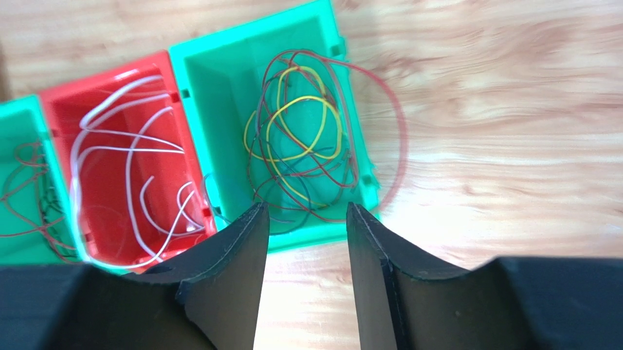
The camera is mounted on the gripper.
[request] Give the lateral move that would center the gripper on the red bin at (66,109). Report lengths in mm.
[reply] 198 millimetres to the left
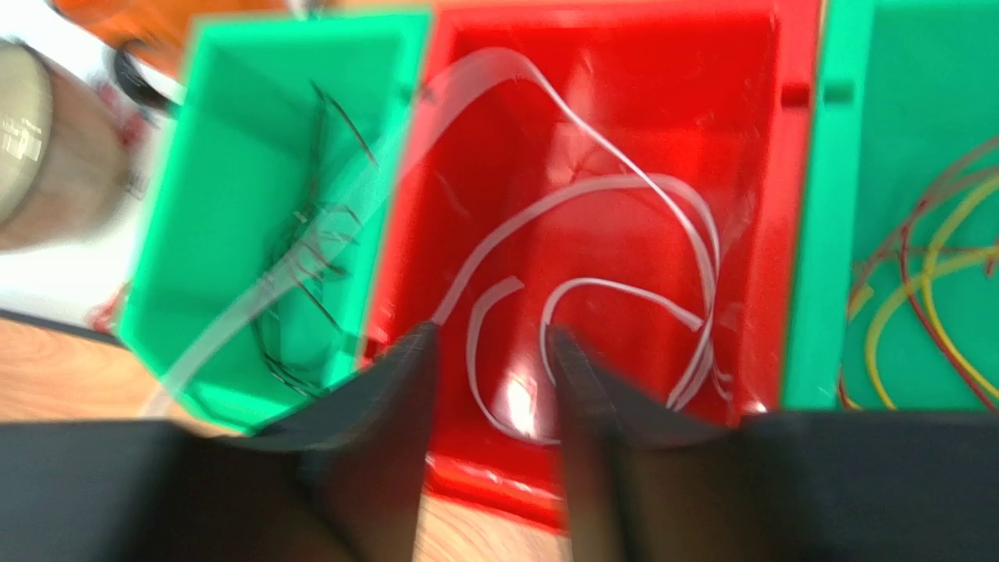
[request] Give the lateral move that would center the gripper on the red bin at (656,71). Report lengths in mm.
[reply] 58 millimetres to the right
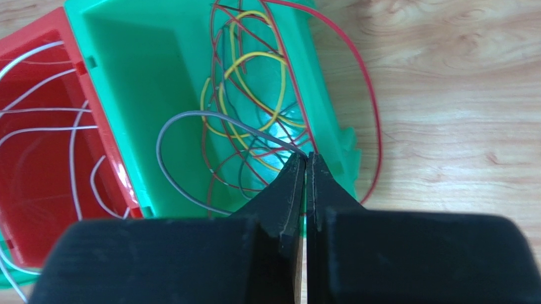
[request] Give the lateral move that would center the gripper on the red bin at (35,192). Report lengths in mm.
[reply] 200 millimetres to the left
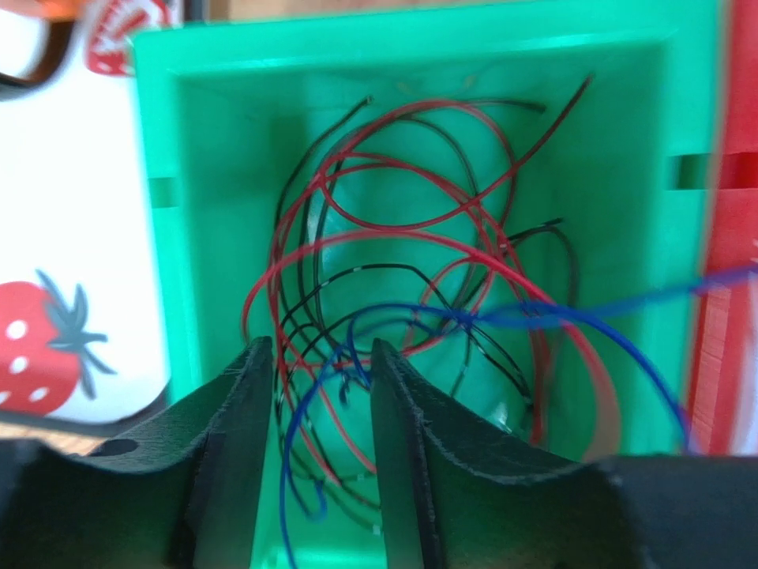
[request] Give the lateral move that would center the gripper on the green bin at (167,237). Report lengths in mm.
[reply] 36 millimetres to the left
